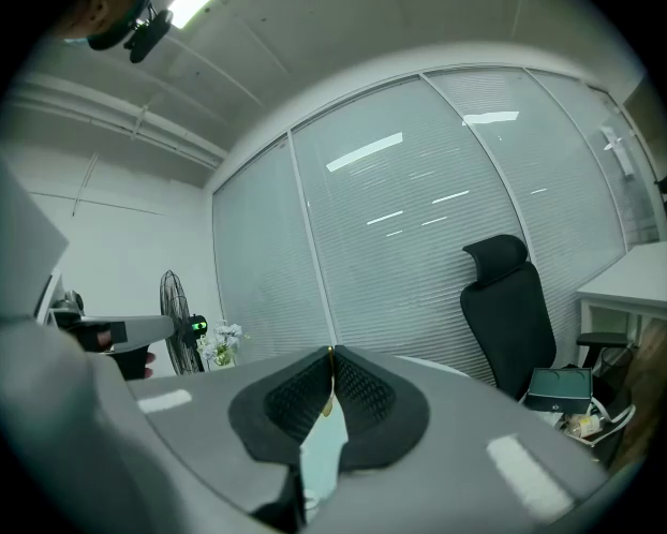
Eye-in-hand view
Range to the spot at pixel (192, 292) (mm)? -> 1197 millimeters.
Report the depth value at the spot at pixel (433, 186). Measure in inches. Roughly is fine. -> 26 inches.
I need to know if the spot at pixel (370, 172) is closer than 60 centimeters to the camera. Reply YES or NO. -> NO.
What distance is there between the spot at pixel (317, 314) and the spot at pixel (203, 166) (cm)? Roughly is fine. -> 238 centimeters.
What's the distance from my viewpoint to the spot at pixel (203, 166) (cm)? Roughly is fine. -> 159 centimeters.
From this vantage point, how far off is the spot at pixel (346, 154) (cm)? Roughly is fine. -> 85 centimeters.
